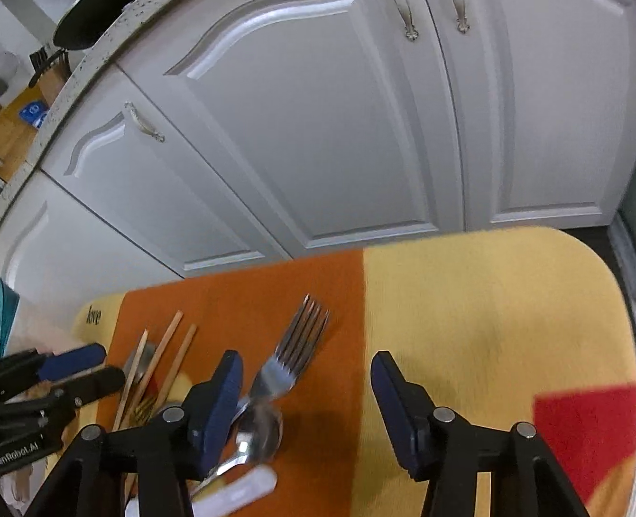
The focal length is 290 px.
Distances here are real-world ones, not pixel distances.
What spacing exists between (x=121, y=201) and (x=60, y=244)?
0.217 metres

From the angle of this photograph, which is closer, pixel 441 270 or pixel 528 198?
pixel 441 270

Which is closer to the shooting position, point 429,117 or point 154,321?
point 154,321

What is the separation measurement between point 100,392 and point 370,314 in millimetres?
170

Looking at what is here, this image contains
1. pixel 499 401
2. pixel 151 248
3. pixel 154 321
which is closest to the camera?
pixel 499 401

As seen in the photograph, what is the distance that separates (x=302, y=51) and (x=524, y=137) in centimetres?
37.4

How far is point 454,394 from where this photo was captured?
0.366 ft

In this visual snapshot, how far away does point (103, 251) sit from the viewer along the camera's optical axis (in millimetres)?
681

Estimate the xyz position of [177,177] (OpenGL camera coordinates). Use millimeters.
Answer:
(-293, 176, -550)

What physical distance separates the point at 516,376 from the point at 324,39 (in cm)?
40.3

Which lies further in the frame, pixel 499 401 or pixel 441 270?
pixel 441 270

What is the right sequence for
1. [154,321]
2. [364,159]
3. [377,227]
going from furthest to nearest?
[377,227] > [364,159] > [154,321]

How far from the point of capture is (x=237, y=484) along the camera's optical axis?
0.114 meters

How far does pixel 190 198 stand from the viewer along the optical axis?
60.6 centimetres

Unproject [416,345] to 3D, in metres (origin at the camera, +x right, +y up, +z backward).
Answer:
(0.048, -0.041, -0.132)

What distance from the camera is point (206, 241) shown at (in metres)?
0.758

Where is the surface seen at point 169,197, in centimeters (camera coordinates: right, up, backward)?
(-34.0, 14.7, -60.4)

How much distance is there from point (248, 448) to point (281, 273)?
0.110 metres

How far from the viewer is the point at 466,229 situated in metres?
0.599

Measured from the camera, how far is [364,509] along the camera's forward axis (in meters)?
0.095

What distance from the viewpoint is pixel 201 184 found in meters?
0.567

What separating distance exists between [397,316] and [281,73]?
0.373 meters

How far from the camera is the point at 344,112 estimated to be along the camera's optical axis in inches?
16.03
